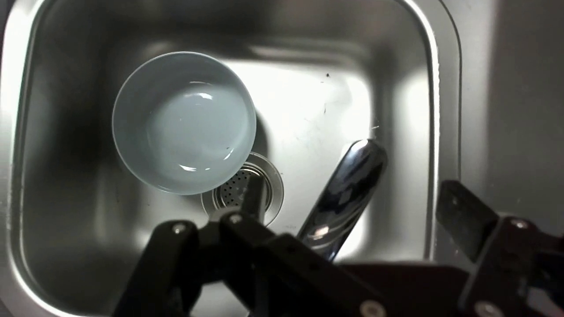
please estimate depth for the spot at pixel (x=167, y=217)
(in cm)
In camera coordinates, the spot at pixel (x=167, y=217) has a depth of 47.1 cm.
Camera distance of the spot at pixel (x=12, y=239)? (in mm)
Looking through the camera, the spot at pixel (x=12, y=239) is about 316 mm away.
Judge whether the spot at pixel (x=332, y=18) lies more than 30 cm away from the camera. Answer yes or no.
Yes
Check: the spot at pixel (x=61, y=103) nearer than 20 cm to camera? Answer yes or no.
No
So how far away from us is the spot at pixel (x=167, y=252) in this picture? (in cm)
The spot at pixel (x=167, y=252) sits 9.7 cm from the camera.
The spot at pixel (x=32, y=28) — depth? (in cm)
The camera is separated from the spot at pixel (x=32, y=28) by 32.8 cm.
